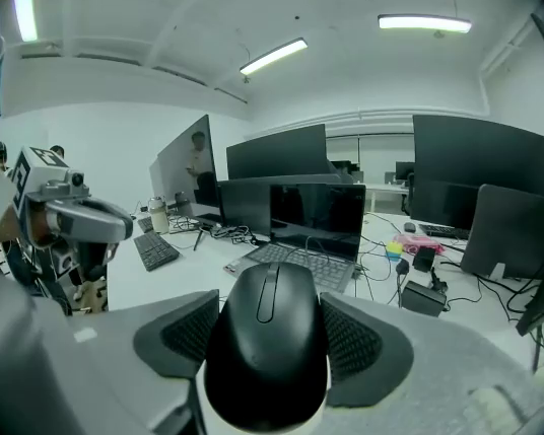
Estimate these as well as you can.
From the camera's viewpoint, the closer of the point at x=252, y=185 and the point at x=316, y=240 is the point at x=316, y=240.
The straight-line distance between the point at x=164, y=246 and the point at x=316, y=240 is 56.7 cm.
Between the point at x=172, y=276 and the point at x=299, y=246, the distance is 41.2 cm.
